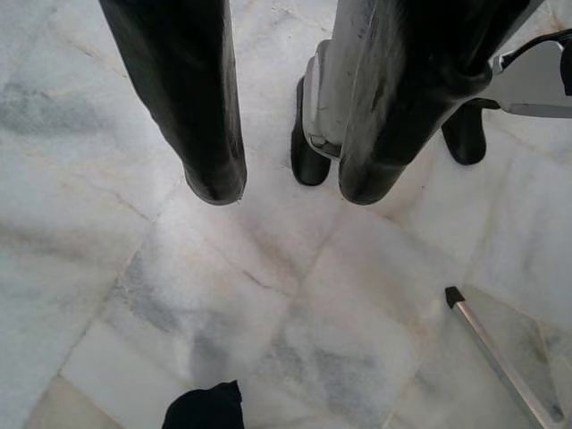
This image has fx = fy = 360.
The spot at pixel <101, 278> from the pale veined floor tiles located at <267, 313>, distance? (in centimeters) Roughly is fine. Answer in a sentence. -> The straight-line distance between the spot at pixel <101, 278> and the pale veined floor tiles located at <267, 313> is 29 centimetres.
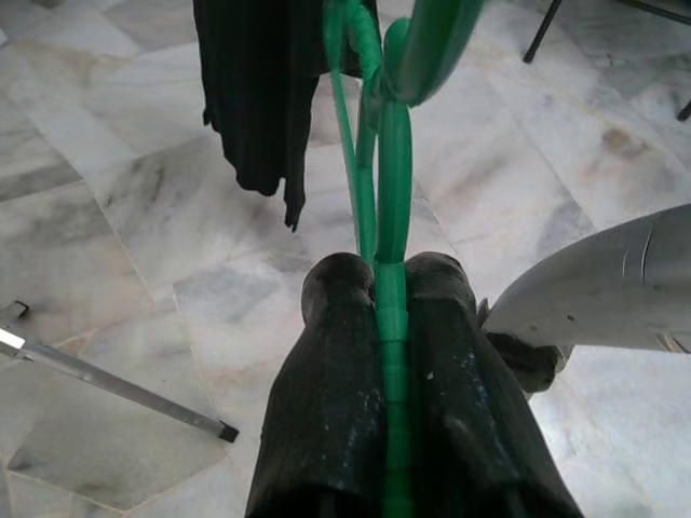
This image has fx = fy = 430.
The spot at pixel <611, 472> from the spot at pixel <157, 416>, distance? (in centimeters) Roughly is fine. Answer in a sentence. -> The straight-line distance between the spot at pixel <611, 472> and the spot at pixel <157, 416> is 77 centimetres.
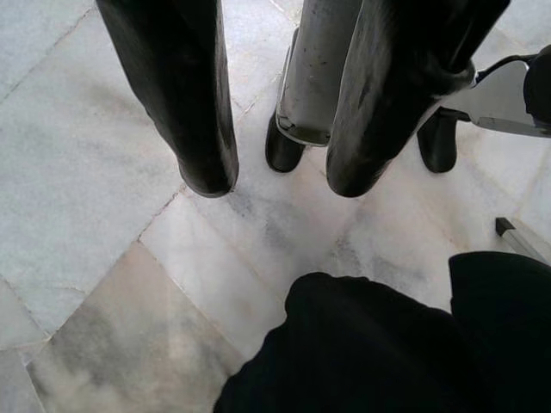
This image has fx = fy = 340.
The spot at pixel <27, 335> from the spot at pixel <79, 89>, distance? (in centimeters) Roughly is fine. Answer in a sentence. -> The straight-line distance between the spot at pixel <27, 335> and the spot at pixel <79, 89> is 44 centimetres.
